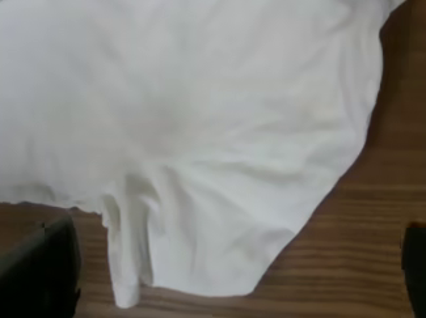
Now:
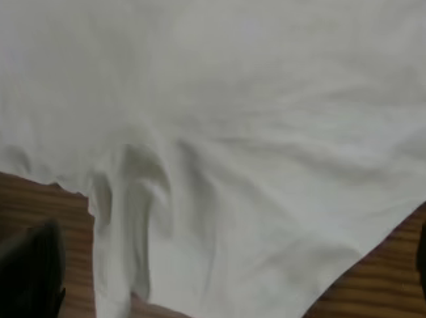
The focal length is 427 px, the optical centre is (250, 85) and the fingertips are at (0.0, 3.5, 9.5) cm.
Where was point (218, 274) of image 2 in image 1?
[200, 257]
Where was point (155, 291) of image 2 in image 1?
[156, 276]
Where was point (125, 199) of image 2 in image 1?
[129, 211]
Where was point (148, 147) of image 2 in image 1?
[142, 173]
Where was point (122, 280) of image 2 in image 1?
[132, 270]
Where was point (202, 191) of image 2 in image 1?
[183, 200]
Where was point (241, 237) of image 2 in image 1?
[214, 229]
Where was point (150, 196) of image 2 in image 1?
[146, 208]
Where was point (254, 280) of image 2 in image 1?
[225, 259]
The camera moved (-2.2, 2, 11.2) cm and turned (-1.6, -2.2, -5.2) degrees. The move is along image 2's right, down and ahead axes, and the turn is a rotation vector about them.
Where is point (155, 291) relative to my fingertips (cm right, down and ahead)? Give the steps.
Same point in image 1: (156, 276)
Lens distortion: small
Without the rotation = (156, 276) rotated by (1.6, 2.2, 5.2) degrees = (158, 252)
Disparity in y = 252 - 291 = -39 px
Pixels from centre = 252 - 85 = 167 px
Depth = (focal length * move down - pixels from centre * move ahead) / disparity = (427 * 2 - 167 * 11.2) / (-39) = (854 - 1870.4) / (-39) = -1016.4 / (-39) = 26.1 cm
Right of the camera: about -5.9 cm
Down from the camera: about 12.8 cm
From the fingertips = (right, down, depth) - fingertips = (-5.9, 12.8, 26.1) - (0.0, 3.5, 9.5) = (-5.9, 9.3, 16.6) cm
Between the fingers? no
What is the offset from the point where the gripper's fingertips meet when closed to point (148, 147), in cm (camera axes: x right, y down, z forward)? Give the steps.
Same point in image 1: (142, 173)
Lens distortion: small
Without the rotation = (142, 173) rotated by (1.6, 2.2, 5.2) degrees = (153, 151)
Disparity in x = 153 - 148 = 5 px, too small to triangulate
Depth: about 26.1 cm
Right of the camera = (x - centre x) * depth / focal length = (148 - 250) * 26.1 / 427 = -6.2 cm
Down from the camera = (y - centre y) * depth / focal length = (147 - 85) * 26.1 / 427 = 3.8 cm
From the fingertips = (right, down, depth) - fingertips = (-6.2, 3.8, 26.1) - (0.0, 3.5, 9.5) = (-6.2, 0.3, 16.6) cm
Between the fingers? no
